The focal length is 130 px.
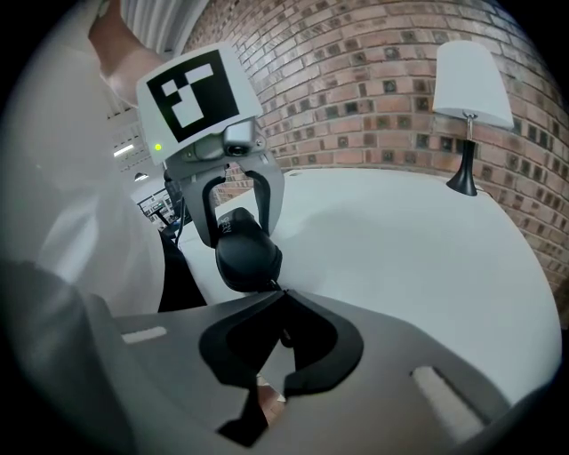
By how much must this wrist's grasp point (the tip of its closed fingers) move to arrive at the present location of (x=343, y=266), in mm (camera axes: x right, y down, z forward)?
(74, -7, 38)

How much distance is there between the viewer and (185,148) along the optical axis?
9.6 cm

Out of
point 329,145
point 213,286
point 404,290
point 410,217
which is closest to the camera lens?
point 404,290

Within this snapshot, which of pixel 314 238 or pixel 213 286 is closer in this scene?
pixel 213 286

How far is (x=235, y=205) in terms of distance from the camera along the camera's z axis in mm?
398

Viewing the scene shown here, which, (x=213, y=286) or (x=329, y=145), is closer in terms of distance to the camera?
(x=213, y=286)

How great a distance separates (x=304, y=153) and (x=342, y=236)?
1.756 feet

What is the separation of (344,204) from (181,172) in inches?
10.59

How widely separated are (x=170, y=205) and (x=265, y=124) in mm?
4176

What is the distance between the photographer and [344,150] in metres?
0.461

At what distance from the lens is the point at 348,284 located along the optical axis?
0.408ft

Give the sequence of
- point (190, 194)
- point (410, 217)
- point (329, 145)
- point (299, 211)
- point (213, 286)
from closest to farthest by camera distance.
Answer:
point (190, 194), point (213, 286), point (410, 217), point (299, 211), point (329, 145)

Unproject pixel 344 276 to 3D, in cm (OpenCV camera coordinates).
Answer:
(6.4, 5.5, 13.3)

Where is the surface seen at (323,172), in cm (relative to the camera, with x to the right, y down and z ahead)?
(14.8, -20.9, 49.6)

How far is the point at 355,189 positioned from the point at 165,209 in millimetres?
4805

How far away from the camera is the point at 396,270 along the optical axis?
11.8cm

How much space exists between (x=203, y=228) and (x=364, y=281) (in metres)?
0.192

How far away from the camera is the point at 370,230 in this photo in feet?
0.592

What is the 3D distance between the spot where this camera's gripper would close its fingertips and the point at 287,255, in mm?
76

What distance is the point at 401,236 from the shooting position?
0.153 metres

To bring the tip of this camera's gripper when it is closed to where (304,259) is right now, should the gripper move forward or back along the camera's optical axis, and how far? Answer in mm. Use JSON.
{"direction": "forward", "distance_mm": 62}

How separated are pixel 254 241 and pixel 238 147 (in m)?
0.094

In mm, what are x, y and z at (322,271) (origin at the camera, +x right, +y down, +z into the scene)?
(42, 52, 146)

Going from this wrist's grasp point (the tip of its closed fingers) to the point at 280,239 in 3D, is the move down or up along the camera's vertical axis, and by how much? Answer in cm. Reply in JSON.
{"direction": "up", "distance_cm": 3.2}

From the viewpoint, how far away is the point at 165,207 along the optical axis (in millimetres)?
3246

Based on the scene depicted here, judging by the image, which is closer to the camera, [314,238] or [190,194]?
[190,194]

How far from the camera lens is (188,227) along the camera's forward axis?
349 mm
